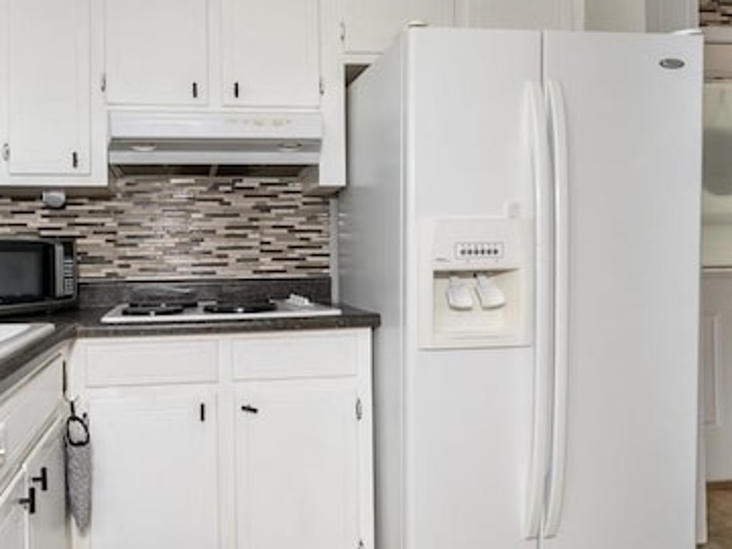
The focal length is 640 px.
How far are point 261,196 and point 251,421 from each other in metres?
1.05

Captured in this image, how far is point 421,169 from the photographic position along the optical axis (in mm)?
1846

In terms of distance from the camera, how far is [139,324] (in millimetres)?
1907

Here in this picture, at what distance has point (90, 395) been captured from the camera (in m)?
1.84

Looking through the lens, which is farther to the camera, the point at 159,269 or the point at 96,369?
the point at 159,269

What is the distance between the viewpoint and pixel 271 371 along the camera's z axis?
2014 millimetres

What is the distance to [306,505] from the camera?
2039mm

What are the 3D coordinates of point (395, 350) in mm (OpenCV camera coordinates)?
(77, 231, 1954)

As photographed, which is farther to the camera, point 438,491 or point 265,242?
point 265,242

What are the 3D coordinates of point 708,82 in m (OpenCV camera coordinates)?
(1.58, -0.90, 3.43)

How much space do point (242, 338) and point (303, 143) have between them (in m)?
0.77

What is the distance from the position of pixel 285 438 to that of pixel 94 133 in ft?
4.13

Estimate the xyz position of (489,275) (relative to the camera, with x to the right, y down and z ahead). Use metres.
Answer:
(0.34, 0.01, 1.97)

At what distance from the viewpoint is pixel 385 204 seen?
2.03 m

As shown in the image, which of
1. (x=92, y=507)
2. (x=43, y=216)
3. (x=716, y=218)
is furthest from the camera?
(x=716, y=218)

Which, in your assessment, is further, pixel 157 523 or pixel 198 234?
pixel 198 234

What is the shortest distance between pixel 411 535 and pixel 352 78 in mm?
1695

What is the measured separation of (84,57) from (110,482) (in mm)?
1457

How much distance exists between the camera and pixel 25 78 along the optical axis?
6.87 feet

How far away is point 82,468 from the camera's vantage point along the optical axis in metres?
1.73

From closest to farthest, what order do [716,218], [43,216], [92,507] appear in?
[92,507] < [43,216] < [716,218]

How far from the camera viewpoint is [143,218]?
252 centimetres

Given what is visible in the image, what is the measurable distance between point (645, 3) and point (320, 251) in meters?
1.42
